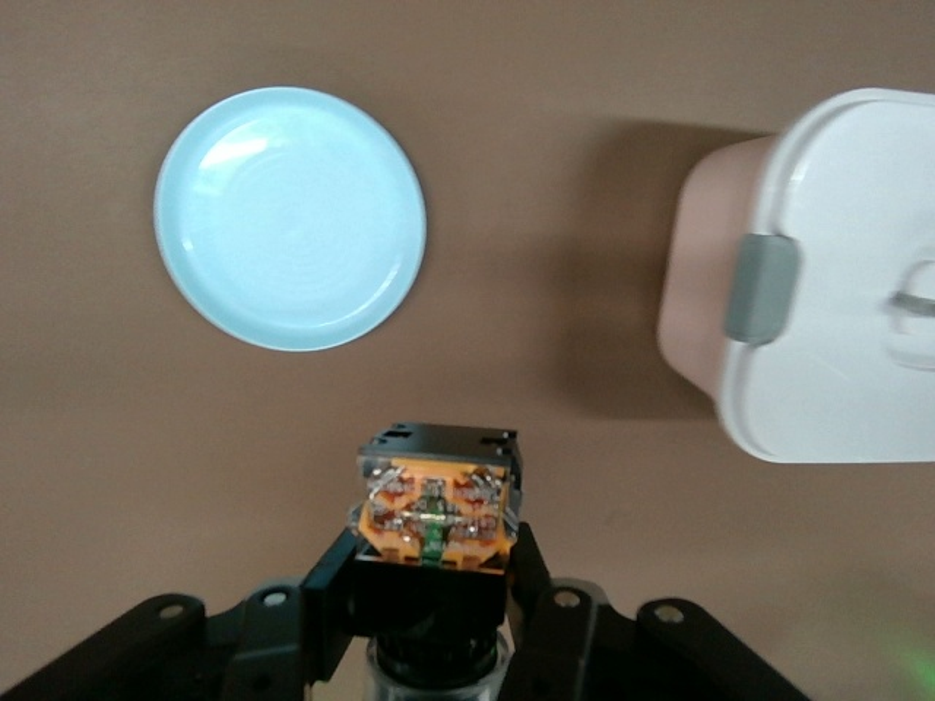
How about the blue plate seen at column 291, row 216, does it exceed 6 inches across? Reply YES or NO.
YES.
